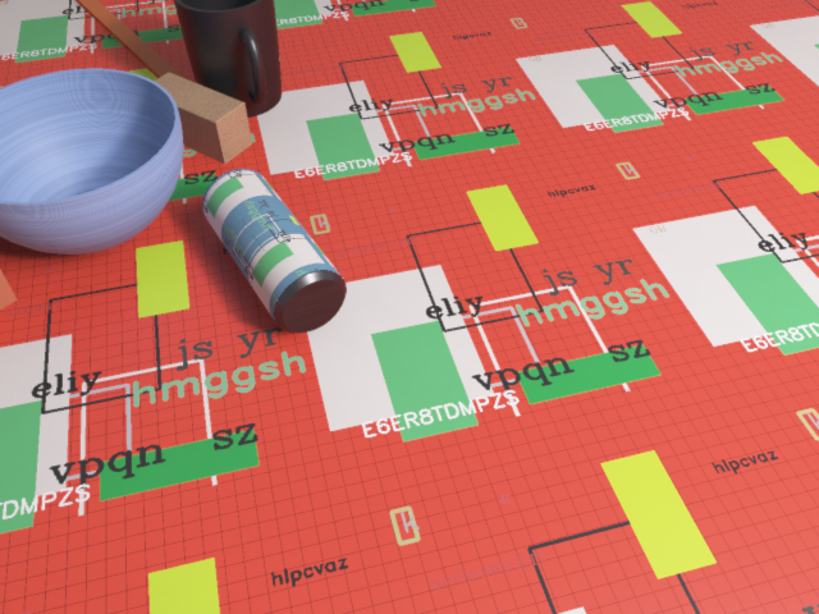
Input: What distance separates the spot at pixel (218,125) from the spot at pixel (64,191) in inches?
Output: 5 in
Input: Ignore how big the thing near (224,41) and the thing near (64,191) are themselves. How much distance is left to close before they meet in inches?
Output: 3 in
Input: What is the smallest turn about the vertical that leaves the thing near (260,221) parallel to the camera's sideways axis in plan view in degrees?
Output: 58°
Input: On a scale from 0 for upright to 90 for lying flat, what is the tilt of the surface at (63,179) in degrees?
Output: 48°
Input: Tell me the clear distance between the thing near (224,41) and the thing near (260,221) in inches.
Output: 4 in
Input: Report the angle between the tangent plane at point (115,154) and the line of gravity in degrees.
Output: 42°
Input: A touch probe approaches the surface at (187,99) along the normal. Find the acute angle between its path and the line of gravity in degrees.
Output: 0°
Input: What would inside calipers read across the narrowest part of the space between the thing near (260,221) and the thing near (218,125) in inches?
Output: 3 in
